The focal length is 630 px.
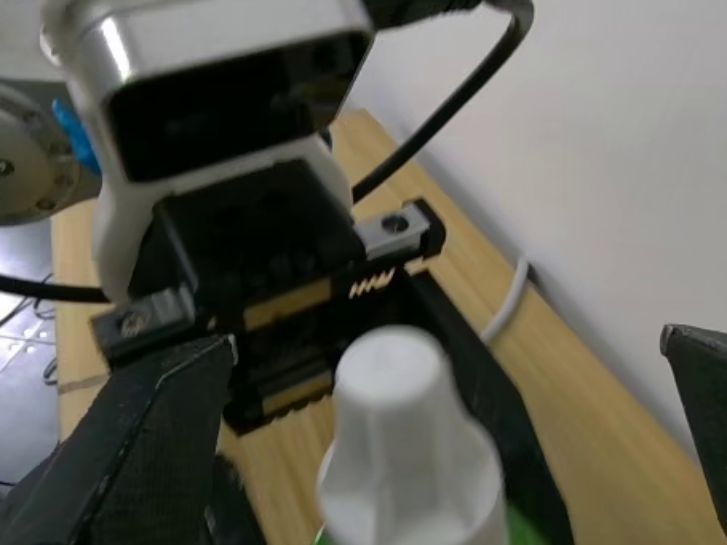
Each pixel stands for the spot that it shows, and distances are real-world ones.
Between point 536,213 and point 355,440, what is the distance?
321 mm

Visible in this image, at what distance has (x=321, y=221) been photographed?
132 mm

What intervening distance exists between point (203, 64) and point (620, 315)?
0.955ft

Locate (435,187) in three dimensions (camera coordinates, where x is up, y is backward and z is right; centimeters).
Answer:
(6.2, -46.1, 5.3)

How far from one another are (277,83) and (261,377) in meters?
0.07

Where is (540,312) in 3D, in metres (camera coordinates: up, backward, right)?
(-0.024, -0.367, 0.106)

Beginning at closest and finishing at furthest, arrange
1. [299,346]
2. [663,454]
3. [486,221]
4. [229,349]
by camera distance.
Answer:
[229,349], [299,346], [663,454], [486,221]

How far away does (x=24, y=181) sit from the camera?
188mm

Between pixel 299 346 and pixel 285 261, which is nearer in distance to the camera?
pixel 285 261

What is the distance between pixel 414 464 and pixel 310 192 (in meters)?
0.07

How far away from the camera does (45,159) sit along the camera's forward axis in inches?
7.23

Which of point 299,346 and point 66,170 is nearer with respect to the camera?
point 299,346

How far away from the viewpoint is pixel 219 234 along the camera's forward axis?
125 millimetres

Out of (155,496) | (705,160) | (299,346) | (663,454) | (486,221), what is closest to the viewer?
(155,496)

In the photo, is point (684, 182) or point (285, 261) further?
point (684, 182)

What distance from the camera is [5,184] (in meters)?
0.19

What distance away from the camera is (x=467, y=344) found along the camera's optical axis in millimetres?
135

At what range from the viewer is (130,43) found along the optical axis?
8.3 centimetres

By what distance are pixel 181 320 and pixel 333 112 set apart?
5.0 cm

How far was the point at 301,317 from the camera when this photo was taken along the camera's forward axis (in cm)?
14.2

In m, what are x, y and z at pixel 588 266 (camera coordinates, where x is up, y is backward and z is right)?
(0.003, -0.340, 0.125)

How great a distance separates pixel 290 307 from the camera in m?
0.13

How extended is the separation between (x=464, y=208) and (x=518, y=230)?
7.5 centimetres
